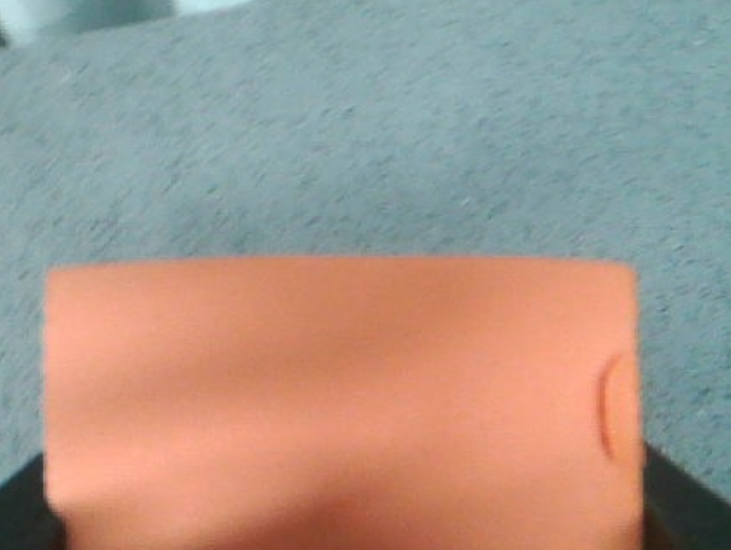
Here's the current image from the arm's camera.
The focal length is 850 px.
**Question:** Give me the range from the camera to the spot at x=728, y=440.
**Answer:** I'd estimate 33.5 cm.

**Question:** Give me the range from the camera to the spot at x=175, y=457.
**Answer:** I'd estimate 8.3 cm.

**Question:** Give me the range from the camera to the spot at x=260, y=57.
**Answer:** I'd estimate 38.2 cm.

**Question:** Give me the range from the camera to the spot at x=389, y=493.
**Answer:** I'd estimate 8.3 cm.

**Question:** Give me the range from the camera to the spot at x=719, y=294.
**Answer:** I'd estimate 35.4 cm.

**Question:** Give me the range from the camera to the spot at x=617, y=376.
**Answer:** I'd estimate 8.6 cm.

